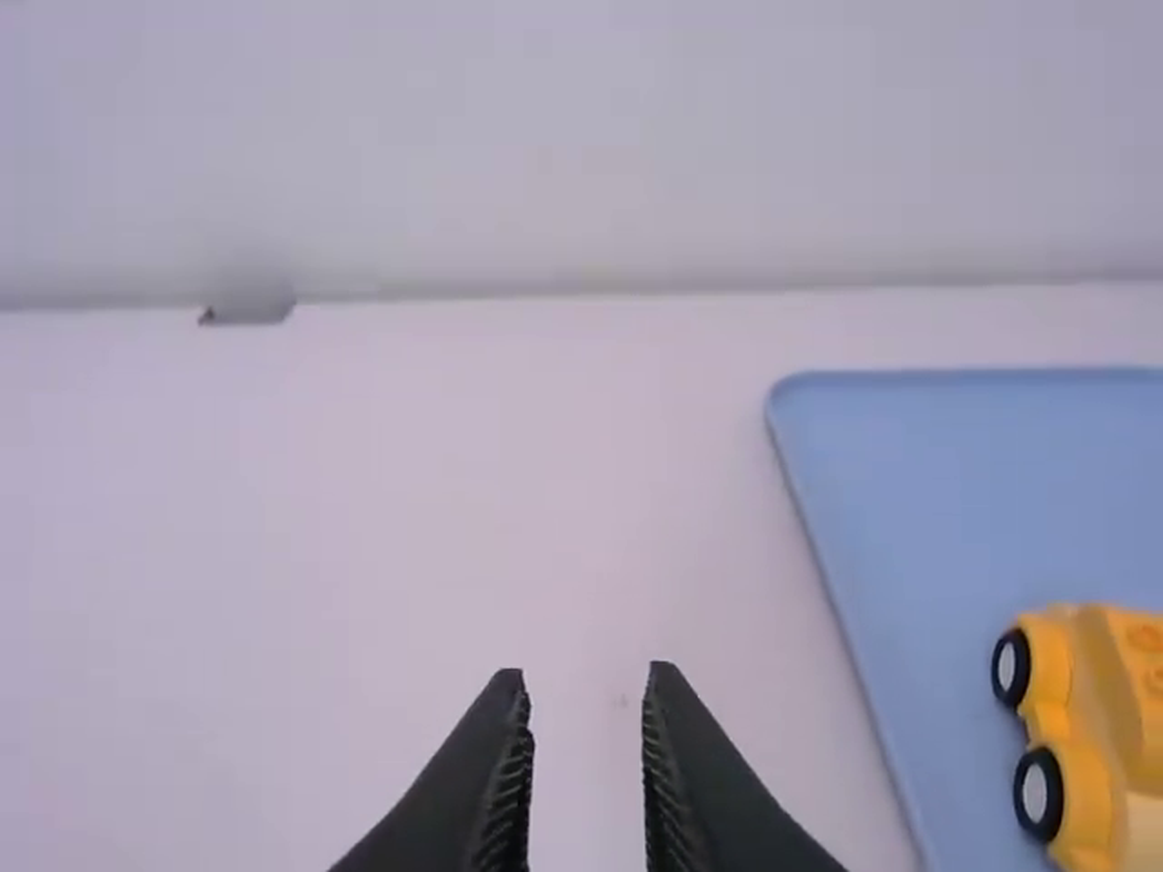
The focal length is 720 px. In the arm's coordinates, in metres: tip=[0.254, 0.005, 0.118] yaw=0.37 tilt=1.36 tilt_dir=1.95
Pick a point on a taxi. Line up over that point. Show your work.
Taxi: at (1094, 729)
Where the gripper would land: below the image
Gap right in the image: about 0.154 m
Gap up in the image: about 0.065 m
Image right, in the arm's axes = (cos(yaw), sin(yaw)) = (cos(0.37), sin(0.37)) = (0.932, 0.362)
Image up, in the arm's axes = (-sin(yaw), cos(yaw)) = (-0.362, 0.932)
Move = gap right * image right + gap up * image up = 0.154 * (0.932, 0.362) + 0.065 * (-0.362, 0.932) = (0.120, 0.116) m
New position = tip + move = (0.254, 0.005) + (0.120, 0.116) = (0.374, 0.121) m
Length of the move = sqrt(0.120^2 + 0.116^2) = 0.167 m
Already lined up (within 0.02 m)? 0.167 >= 0.02, so no
